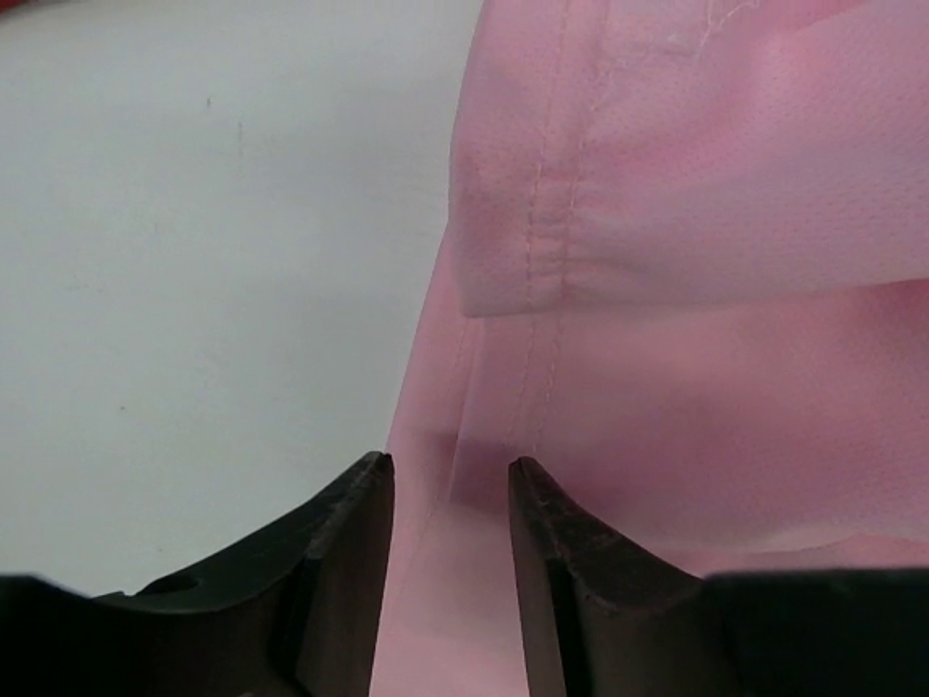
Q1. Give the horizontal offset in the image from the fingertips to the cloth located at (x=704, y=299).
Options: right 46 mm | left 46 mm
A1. right 46 mm

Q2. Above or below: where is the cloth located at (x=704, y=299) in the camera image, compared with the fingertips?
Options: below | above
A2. above

